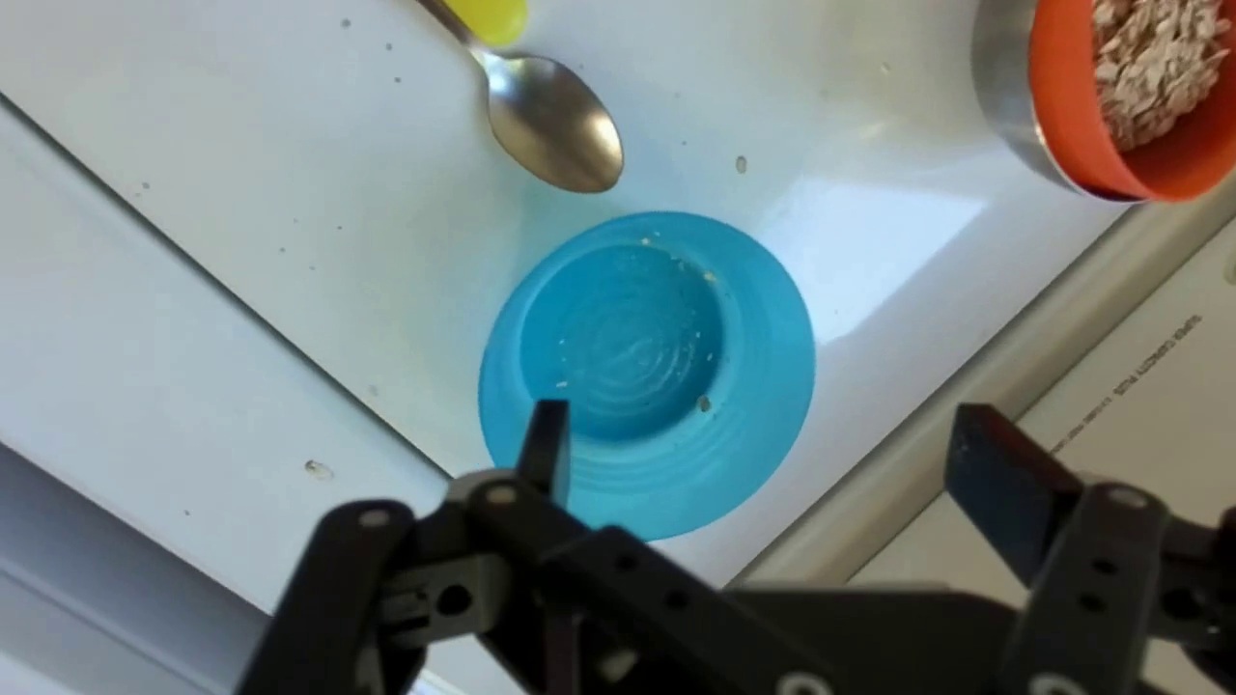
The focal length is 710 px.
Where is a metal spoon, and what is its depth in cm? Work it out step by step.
Location: (555, 125)
Edge pixels: (489, 119), (549, 59)
Span in the image = sqrt((549 - 489)^2 + (119 - 59)^2) = 85 px
Physical span ≈ 2.8 cm
Distance = focal length * physical span / span in the image = 710 * 2.8 / 85 = 23.4 cm
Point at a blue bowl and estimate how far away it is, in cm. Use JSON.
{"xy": [622, 333], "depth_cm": 27.8}
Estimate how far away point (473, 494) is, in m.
0.115
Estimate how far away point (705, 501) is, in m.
0.268
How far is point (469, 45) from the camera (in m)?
0.232
